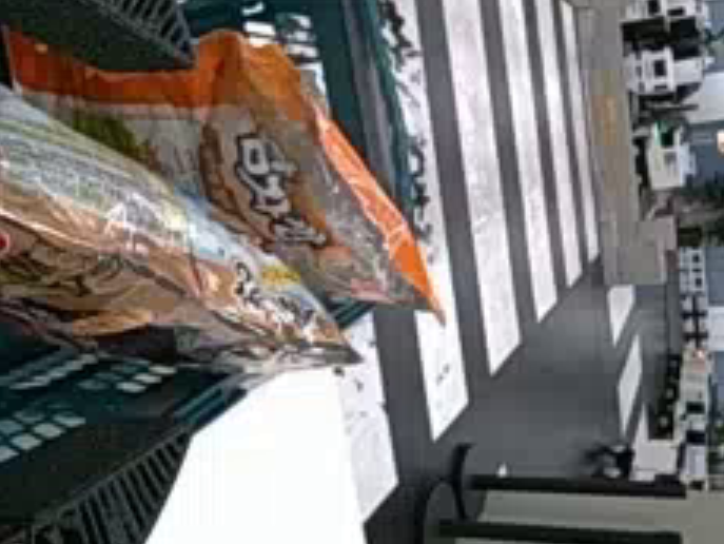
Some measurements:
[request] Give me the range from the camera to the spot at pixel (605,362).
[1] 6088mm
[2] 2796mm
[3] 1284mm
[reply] [1] 6088mm
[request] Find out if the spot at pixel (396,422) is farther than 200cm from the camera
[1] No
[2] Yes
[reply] [2] Yes
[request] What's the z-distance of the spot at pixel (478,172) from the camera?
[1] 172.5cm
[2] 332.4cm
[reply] [2] 332.4cm
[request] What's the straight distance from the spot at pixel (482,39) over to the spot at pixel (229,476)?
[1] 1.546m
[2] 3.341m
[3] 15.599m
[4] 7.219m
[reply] [2] 3.341m
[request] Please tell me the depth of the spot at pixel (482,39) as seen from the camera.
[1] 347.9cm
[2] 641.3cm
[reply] [1] 347.9cm
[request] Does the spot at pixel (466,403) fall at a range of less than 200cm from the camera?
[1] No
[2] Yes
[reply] [1] No
